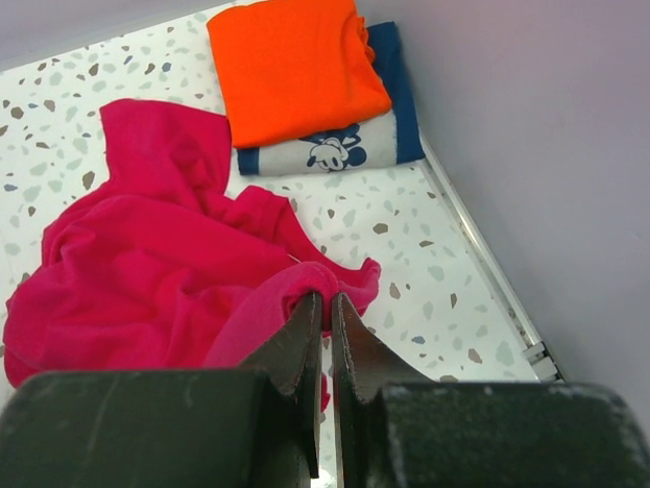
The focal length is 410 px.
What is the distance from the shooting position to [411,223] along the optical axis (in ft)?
1.70

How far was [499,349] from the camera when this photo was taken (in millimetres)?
476

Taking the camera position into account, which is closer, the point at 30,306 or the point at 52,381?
the point at 52,381

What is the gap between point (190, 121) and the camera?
1.736ft

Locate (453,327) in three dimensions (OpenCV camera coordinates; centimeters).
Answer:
(15.2, 9.9, 48.1)

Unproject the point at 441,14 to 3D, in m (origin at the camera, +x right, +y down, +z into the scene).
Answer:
(0.135, -0.265, 0.471)

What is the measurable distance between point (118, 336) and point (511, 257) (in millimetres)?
459

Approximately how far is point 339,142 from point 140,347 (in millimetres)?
320

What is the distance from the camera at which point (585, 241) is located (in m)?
0.40

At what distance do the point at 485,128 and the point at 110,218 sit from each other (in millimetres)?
434

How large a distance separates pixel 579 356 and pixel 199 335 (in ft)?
1.39

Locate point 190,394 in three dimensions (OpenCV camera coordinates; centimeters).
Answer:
(-1.1, 1.2, 3.2)

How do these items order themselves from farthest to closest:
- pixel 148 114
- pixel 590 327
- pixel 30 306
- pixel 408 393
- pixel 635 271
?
pixel 148 114 > pixel 590 327 > pixel 30 306 > pixel 635 271 > pixel 408 393

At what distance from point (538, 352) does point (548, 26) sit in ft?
1.18

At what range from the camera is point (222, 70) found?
1.673 feet

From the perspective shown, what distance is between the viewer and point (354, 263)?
0.50 metres

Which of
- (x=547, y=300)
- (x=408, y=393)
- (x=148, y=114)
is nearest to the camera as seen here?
(x=408, y=393)

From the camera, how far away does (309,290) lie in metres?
0.15

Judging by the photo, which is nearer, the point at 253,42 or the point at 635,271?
the point at 635,271

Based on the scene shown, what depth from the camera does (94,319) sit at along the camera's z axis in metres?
0.41

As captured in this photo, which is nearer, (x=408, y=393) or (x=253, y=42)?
(x=408, y=393)

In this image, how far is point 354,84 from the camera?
1.635 feet

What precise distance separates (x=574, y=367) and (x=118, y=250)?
1.780ft
